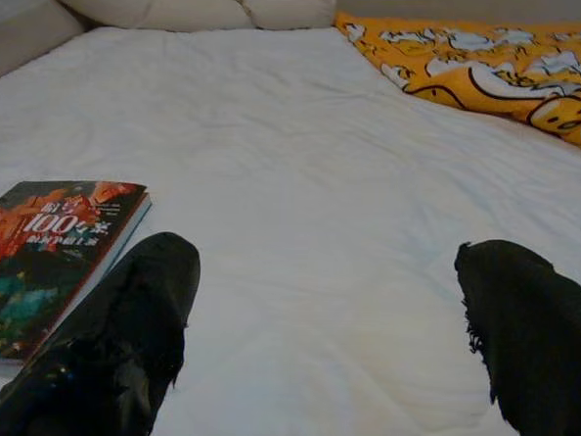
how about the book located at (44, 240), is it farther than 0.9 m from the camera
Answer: no
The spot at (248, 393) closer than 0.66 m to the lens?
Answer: yes
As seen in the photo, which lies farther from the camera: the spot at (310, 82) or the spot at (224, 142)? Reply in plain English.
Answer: Between the spot at (310, 82) and the spot at (224, 142), the one lying at greater depth is the spot at (310, 82).
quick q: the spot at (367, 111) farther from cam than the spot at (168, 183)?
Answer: yes
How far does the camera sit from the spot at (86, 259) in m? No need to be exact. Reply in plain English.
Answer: The spot at (86, 259) appears at a camera distance of 0.34 m.
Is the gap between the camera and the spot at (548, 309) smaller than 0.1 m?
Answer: yes
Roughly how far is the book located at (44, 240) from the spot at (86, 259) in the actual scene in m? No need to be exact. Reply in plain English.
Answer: distance from the book located at (44, 240) to the spot at (86, 259) is roughly 0.05 m
